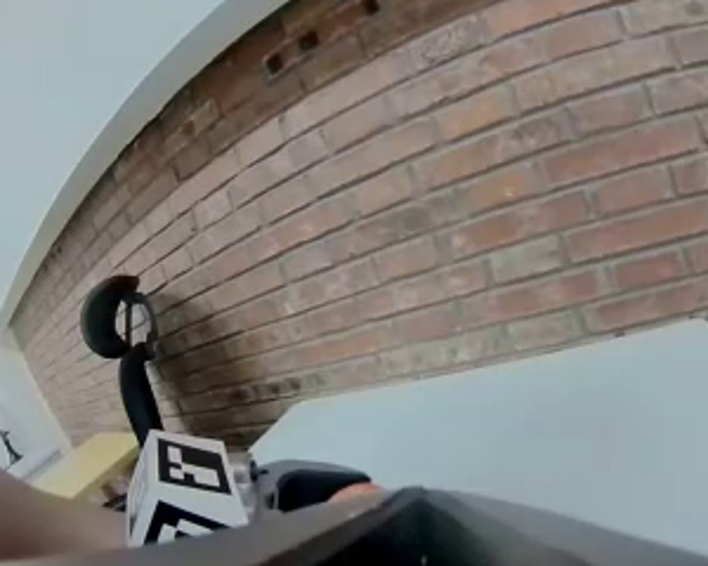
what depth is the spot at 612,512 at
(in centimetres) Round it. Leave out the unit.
20
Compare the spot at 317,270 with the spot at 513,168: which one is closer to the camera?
spot at 513,168
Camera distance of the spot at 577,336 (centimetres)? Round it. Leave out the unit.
47
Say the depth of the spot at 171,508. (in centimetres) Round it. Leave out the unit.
19
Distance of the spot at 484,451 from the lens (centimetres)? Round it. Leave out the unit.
36
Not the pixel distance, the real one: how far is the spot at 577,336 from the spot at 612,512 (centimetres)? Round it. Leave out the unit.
32
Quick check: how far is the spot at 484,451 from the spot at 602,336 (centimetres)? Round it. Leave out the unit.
27
